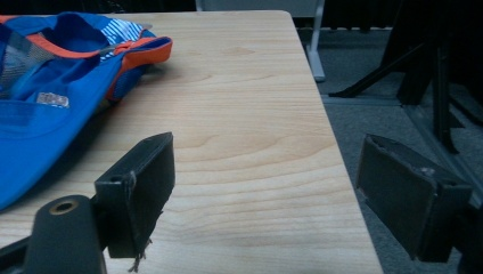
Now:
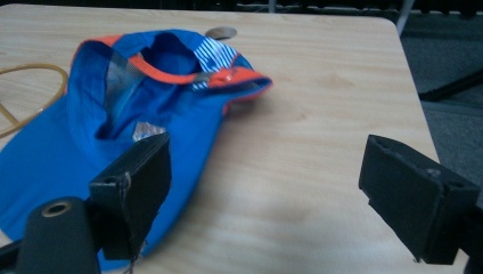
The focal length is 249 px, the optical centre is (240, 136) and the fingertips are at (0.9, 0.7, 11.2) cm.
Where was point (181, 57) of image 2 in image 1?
[92, 42]
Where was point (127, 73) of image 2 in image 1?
[29, 58]
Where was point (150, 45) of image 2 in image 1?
[54, 26]
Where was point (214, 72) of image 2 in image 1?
[120, 44]
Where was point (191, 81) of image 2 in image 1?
[97, 53]
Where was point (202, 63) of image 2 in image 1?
[110, 40]
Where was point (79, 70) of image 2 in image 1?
out of view
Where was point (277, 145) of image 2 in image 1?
[185, 98]
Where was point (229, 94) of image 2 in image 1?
[132, 56]
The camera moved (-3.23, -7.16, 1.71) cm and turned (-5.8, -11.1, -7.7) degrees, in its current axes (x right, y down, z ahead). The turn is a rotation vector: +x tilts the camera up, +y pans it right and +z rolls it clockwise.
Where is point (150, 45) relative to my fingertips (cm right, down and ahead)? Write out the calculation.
In image 1: (54, 26)
Lens distortion: small
Without the rotation = (54, 26) rotated by (5.8, 11.1, 7.7) degrees = (129, -11)
Parallax in y = -11 - 45 = -56 px
Pixels from centre = -11 - 136 = -147 px
Depth = (focal length * move down - pixels from centre * move ahead) / parallax = (249 * (-7.16) - (-147) * 1.71) / (-56) = (-1782.84 - (-251.37)) / (-56) = -1531.47 / (-56) = 27.3 cm
Right of the camera ~ -10.0 cm
Down from the camera ~ -10.1 cm
Offset = (right, down, depth) - fingertips = (-10.0, -10.1, 27.3) - (0.9, 0.7, 11.2) = (-10.9, -10.8, 16.1) cm
Between the fingers? no
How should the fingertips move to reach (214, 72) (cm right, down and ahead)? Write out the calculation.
In image 1: (120, 44)
Lens distortion: small
Without the rotation = (120, 44) rotated by (5.8, 11.1, 7.7) degrees = (185, 9)
Parallax in y = 9 - 72 = -63 px
Pixels from centre = 9 - 136 = -127 px
Depth = (focal length * move down - pixels from centre * move ahead) / parallax = (249 * (-7.16) - (-127) * 1.71) / (-63) = (-1782.84 - (-217.17)) / (-63) = -1565.67 / (-63) = 24.9 cm
Right of the camera = (x - centre x) * depth / focal length = (214 - 240) * 24.9 / 249 = -2.6 cm
Down from the camera = (y - centre y) * depth / focal length = (72 - 136) * 24.9 / 249 = -6.4 cm
Offset = (right, down, depth) - fingertips = (-2.6, -6.4, 24.9) - (0.9, 0.7, 11.2) = (-3.5, -7.1, 13.7) cm
Between the fingers? no
